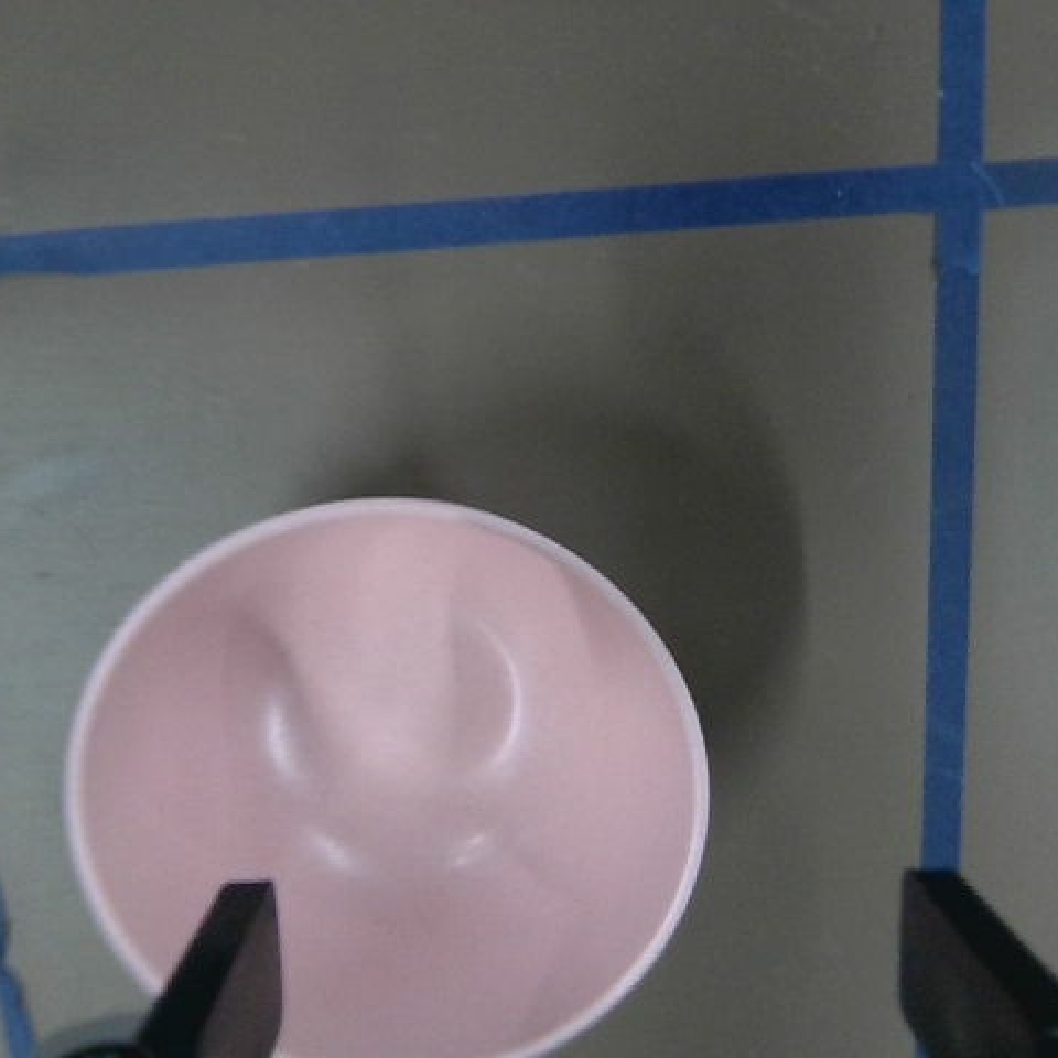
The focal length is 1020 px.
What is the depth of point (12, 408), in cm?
22.2
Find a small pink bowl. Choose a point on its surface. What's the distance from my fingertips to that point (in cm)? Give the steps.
Where the fingertips would meet: pixel (583, 900), depth ≈ 16.0 cm
Small pink bowl: pixel (386, 706), depth ≈ 23.4 cm
Ahead = object depth − fingertip depth = 23.4 − 16.0 = 7.4 cm
Right of the fingertips ≈ -3.9 cm
Down from the fingertips ≈ -1.8 cm
Distance = √(ahead² + right² + down²) = √(7.4² + (-3.9)² + (-1.8)²) = 8.6 cm
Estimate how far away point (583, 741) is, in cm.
22.5
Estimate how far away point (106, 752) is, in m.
0.193
